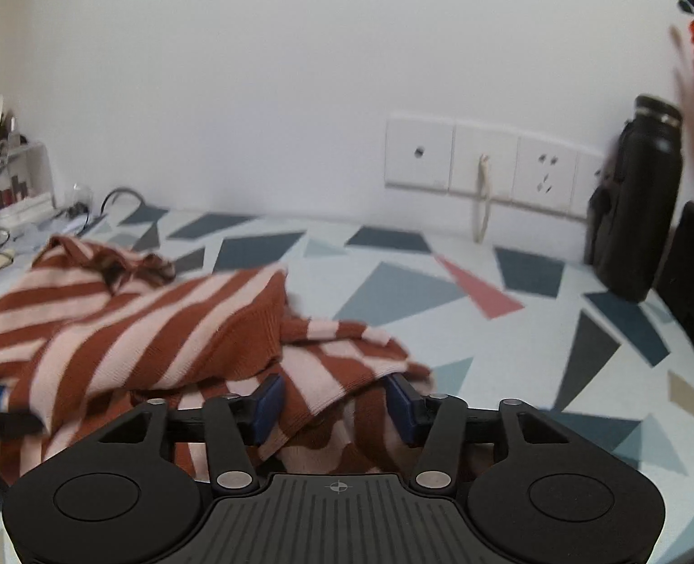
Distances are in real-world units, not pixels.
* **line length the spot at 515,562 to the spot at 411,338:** 230 mm
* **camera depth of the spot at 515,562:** 33 mm
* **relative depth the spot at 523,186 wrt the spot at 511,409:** 308 mm
